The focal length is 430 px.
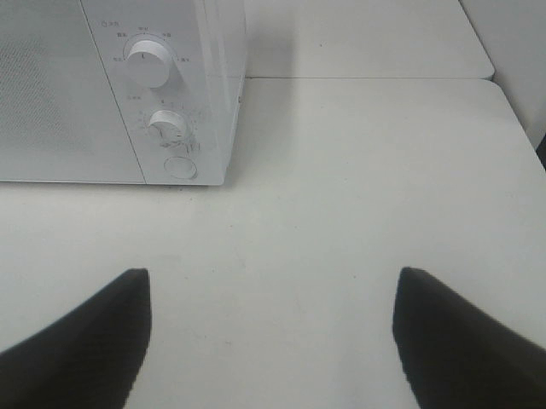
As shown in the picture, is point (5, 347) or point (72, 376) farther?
point (5, 347)

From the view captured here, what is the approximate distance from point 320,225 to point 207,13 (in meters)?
0.249

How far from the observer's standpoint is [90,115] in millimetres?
428

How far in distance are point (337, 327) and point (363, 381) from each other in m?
0.051

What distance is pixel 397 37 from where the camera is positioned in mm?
743

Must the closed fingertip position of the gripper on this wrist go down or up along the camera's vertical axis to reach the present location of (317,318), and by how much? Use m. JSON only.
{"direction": "down", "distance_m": 0.093}

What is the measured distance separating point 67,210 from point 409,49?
22.59 inches

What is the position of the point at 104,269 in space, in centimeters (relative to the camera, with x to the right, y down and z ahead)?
(-17.7, 8.6, 45.0)

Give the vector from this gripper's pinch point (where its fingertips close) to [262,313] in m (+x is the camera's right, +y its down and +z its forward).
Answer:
(-0.011, 0.091, 0.293)

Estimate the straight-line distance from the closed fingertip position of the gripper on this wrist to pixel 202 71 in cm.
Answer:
30.2

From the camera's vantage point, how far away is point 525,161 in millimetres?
547

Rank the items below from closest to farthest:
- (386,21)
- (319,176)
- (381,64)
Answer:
(319,176) < (381,64) < (386,21)

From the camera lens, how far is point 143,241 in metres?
0.472

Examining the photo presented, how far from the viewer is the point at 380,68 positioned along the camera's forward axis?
681 millimetres

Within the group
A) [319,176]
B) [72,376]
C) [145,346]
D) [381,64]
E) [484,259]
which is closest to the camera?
[72,376]

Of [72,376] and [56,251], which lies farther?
[56,251]

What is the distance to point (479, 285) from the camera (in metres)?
0.430

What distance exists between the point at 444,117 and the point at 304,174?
0.753 ft

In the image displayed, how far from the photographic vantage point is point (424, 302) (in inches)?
3.99

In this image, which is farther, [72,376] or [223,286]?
[223,286]

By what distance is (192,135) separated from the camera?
0.440 m

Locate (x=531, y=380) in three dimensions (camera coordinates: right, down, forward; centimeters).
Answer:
(4.1, 3.0, 6.8)

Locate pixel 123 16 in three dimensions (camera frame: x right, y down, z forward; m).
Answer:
(-0.121, -0.139, 0.348)

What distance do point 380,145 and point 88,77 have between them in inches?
14.14

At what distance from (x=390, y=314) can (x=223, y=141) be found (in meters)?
0.252

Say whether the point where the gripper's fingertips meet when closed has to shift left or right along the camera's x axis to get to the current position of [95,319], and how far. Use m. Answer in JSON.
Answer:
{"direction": "left", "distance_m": 0.036}

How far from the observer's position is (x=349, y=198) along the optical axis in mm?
506
